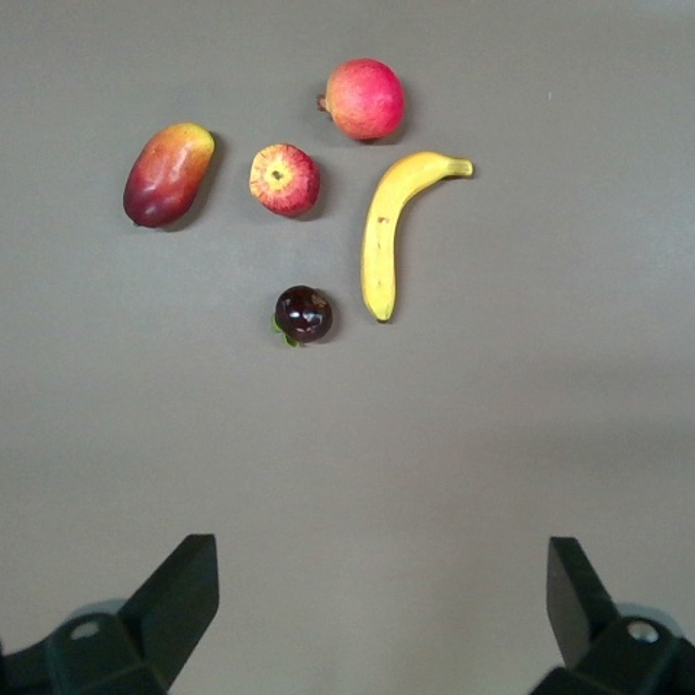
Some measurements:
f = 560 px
> how far left right up down to get on the dark round fruit
Answer in millimeters. Leave out the unit. Count right and up as positive.
-107, 70
> How far forward, along the gripper's axis, is the dark round fruit from the tips of the jaws in millimeters? Leave out the unit.
424
